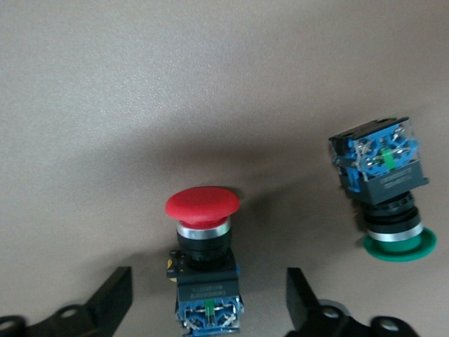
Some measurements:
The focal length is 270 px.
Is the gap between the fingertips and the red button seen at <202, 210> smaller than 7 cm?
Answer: Yes.
